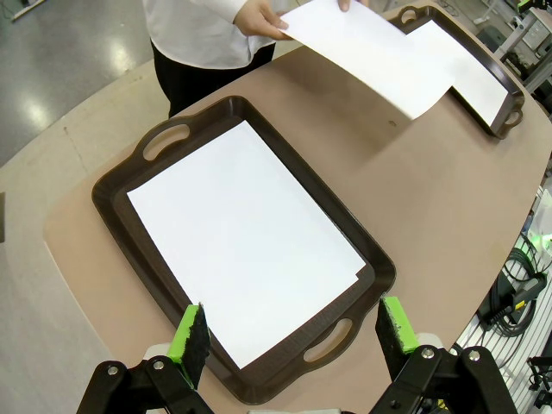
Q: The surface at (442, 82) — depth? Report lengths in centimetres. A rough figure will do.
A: 41 cm
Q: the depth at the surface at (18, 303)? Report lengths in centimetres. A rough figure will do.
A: 102 cm
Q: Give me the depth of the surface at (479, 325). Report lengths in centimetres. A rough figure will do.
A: 60 cm
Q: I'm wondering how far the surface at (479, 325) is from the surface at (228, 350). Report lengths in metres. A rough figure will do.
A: 0.58 m
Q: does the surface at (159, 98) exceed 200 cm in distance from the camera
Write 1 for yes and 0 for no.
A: 0
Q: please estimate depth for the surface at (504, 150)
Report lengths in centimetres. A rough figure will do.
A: 59 cm
